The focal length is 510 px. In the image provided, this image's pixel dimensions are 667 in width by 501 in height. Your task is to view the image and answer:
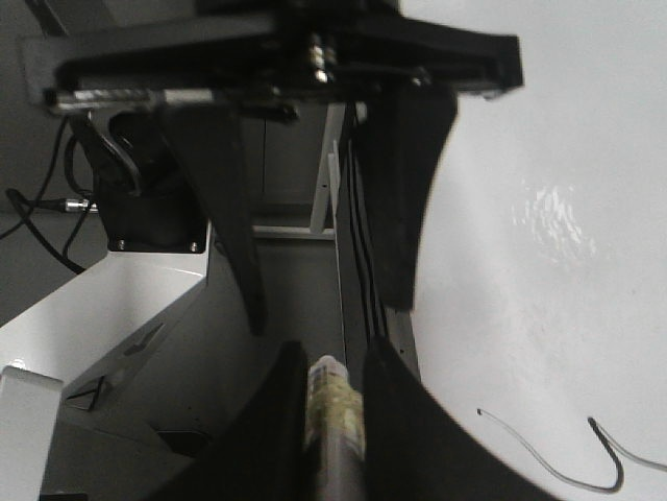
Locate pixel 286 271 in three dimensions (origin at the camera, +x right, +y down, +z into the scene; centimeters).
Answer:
(-14.6, 9.1, 144.0)

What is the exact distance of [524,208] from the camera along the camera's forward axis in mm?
383

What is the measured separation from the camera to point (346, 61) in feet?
0.51

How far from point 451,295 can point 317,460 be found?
31.7cm

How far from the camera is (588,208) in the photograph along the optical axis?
0.35 metres

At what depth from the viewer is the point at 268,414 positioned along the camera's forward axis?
0.268 ft

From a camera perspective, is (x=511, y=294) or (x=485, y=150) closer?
(x=511, y=294)

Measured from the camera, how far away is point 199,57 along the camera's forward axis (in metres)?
0.14

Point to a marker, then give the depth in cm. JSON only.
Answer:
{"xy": [334, 411], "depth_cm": 9.6}

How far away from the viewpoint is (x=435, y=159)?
0.538ft

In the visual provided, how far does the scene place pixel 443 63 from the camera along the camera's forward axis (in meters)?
0.16

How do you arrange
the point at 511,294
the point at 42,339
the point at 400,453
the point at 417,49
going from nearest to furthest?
1. the point at 400,453
2. the point at 417,49
3. the point at 511,294
4. the point at 42,339

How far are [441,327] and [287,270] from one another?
1080mm

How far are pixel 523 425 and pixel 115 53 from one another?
0.979 ft

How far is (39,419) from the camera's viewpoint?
0.19 meters

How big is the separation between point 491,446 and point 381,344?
25.4 centimetres

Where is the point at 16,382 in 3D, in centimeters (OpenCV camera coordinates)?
(-12.0, 5.3, 19.2)

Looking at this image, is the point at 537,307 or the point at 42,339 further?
the point at 42,339
